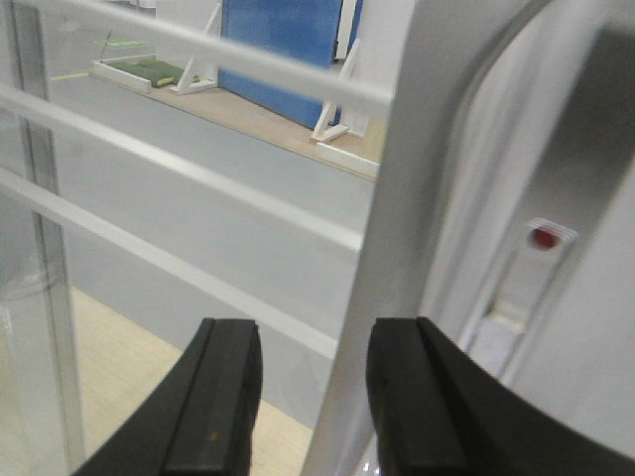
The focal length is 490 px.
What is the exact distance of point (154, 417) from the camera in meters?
0.085

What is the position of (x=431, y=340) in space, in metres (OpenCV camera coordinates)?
(0.026, 0.027, 0.110)

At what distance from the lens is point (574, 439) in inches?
2.93

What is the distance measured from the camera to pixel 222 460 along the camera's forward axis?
3.02 inches

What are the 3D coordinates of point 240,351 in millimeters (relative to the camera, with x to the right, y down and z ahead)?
(-16, 28, 106)

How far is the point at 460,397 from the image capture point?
8.8 cm

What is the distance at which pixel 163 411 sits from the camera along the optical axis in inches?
3.43

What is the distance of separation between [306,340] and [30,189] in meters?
0.203

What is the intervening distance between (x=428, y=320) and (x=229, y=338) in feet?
0.158

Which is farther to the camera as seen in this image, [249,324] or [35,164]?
[35,164]

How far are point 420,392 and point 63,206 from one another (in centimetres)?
33.2

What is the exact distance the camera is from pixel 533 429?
0.254 feet

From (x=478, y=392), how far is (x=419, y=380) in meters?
0.014

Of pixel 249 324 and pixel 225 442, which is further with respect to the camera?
pixel 249 324

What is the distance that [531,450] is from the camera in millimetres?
72

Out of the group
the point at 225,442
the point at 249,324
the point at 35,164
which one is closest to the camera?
the point at 225,442

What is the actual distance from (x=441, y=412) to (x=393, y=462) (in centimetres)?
1.2

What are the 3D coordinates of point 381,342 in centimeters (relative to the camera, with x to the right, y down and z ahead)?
(1.5, 2.8, 11.2)

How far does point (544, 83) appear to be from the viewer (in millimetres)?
220

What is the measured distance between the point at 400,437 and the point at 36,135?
31.4cm

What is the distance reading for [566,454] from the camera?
0.071 meters

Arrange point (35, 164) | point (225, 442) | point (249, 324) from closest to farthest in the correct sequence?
point (225, 442), point (249, 324), point (35, 164)
